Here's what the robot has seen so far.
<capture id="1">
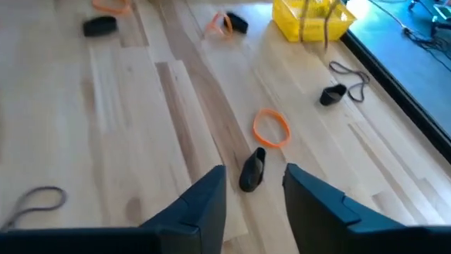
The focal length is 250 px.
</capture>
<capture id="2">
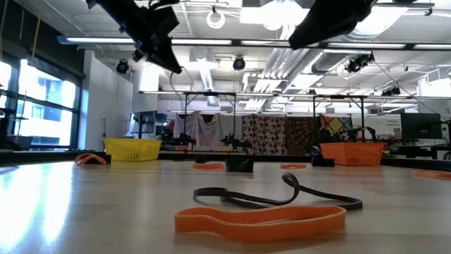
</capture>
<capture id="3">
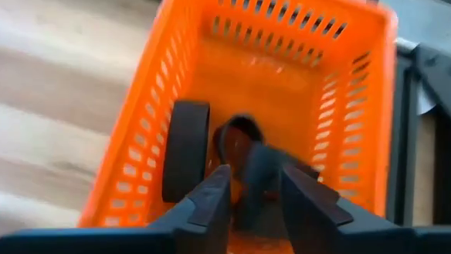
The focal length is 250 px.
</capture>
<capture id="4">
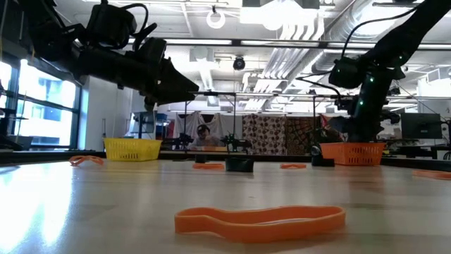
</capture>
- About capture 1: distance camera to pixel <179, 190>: 28 centimetres
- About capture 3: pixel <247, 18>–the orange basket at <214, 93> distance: 5 centimetres
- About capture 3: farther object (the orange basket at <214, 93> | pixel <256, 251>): the orange basket at <214, 93>
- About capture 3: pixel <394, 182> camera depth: 15 centimetres
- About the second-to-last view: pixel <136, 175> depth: 11 centimetres
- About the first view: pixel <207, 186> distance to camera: 8 centimetres
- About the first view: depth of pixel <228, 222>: 27 centimetres
